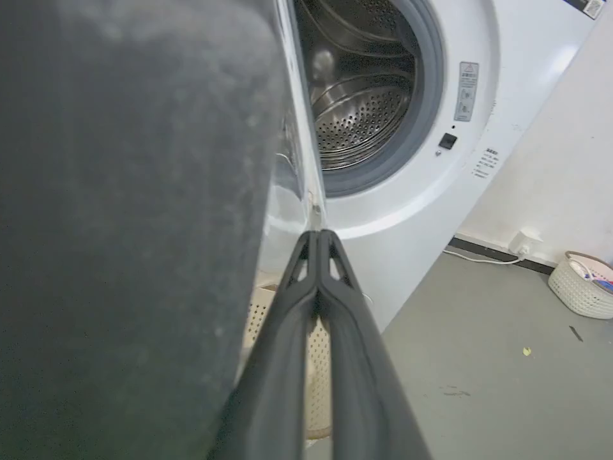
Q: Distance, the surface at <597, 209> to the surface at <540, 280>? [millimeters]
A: Somewhere around 347 millimeters.
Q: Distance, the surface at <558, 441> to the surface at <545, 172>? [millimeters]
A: Somewhere around 824 millimeters.
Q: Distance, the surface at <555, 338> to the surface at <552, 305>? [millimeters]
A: Somewhere around 197 millimeters.
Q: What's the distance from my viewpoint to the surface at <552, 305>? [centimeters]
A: Estimated at 110.1 centimeters.
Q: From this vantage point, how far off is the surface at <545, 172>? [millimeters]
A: Somewhere near 1023 millimeters.
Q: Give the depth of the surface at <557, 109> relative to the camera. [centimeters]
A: Roughly 90.1 centimeters.
